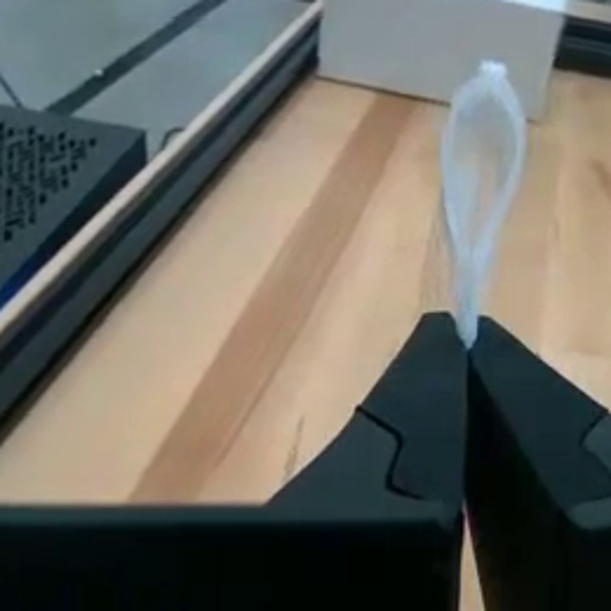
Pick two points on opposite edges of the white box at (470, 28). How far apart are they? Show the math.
Physical span: about 15.1 cm
Endpoints: (326, 0), (554, 45)
Span in pixels = sqrt((554 - 326)^2 + (45 - 0)^2) = 232 px
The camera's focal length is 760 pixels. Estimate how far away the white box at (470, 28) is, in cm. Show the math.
Depth = focal length * physical span / span in pixels = 760 * 15.1 / 232 = 49.5 cm
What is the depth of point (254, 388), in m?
0.302
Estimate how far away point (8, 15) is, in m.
2.345
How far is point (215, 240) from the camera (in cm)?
37.4
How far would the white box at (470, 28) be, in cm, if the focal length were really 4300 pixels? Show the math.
Depth = focal length * physical span / span in pixels = 4300 * 15.1 / 232 = 279.9 cm
